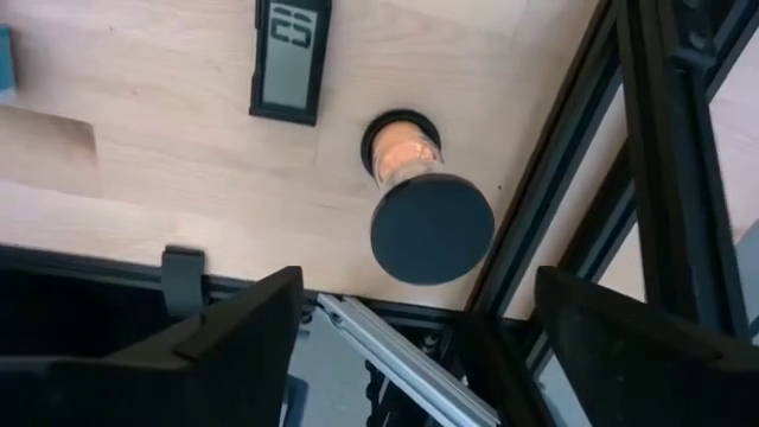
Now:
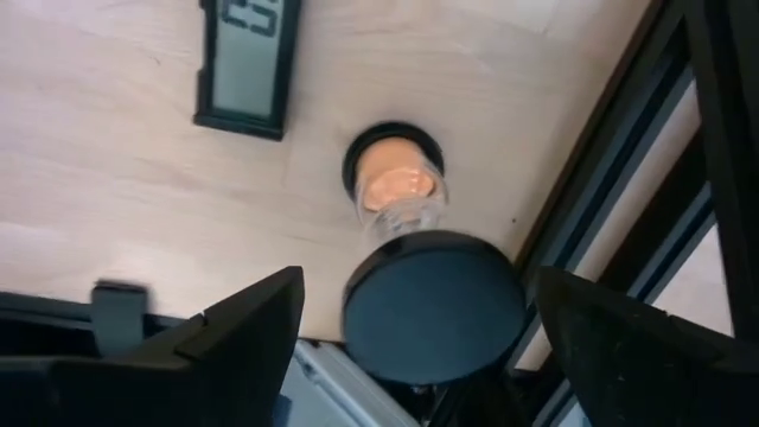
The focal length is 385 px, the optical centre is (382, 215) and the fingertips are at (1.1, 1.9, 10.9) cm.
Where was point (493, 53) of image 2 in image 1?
[475, 54]
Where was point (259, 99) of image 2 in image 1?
[297, 95]
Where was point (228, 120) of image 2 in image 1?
[274, 111]
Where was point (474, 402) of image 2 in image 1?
[480, 350]
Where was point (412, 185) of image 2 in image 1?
[416, 154]
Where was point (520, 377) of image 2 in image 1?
[512, 325]
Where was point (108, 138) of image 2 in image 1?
[181, 129]
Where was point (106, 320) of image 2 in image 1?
[172, 281]
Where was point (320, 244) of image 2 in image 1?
[343, 211]
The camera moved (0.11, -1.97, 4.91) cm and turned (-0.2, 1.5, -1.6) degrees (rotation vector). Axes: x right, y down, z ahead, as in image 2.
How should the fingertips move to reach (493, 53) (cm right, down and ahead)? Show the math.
Match in image 1: (475, 54)
Lens distortion: small
Corrected for the turn = (475, 54) rotated by (0.2, -1.5, 1.6) degrees = (469, 56)
Shift in x = 469 - 493 = -24 px
Pixels from centre = 469 - 382 = 87 px
Depth = (focal length × move right - pixels from centre × move ahead) / shift = (385 × 0.11 - 87 × 4.91) / (-24) = (42.35 - 427.17) / (-24) = -384.82 / (-24) = 16.0 cm
Right of the camera = (x - centre x) × depth / focal length = (493 - 382) × 16.0 / 385 = 4.6 cm
Down from the camera = (y - centre y) × depth / focal length = (53 - 215) × 16.0 / 385 = -6.7 cm
Offset = (right, down, depth) - fingertips = (4.6, -6.7, 16.0) - (1.1, 1.9, 10.9) = (3.5, -8.6, 5.1) cm
Between the fingers? no
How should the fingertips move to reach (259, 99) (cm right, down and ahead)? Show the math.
Match in image 1: (297, 95)
Lens distortion: small
Corrected for the turn = (297, 95) rotated by (0.2, -1.5, 1.6) degrees = (290, 90)
Shift in x = 290 - 259 = 31 px
Pixels from centre = 290 - 382 = -92 px
Depth = (focal length × move right - pixels from centre × move ahead) / shift = (385 × 0.11 - (-92) × 4.91) / 31 = (42.35 - (-451.72)) / 31 = 494.07 / 31 = 15.9 cm
Right of the camera = (x - centre x) × depth / focal length = (259 - 382) × 15.9 / 385 = -5.1 cm
Down from the camera = (y - centre y) × depth / focal length = (99 - 215) × 15.9 / 385 = -4.8 cm
Offset = (right, down, depth) - fingertips = (-5.1, -4.8, 15.9) - (1.1, 1.9, 10.9) = (-6.2, -6.7, 5.0) cm
Between the fingers? no
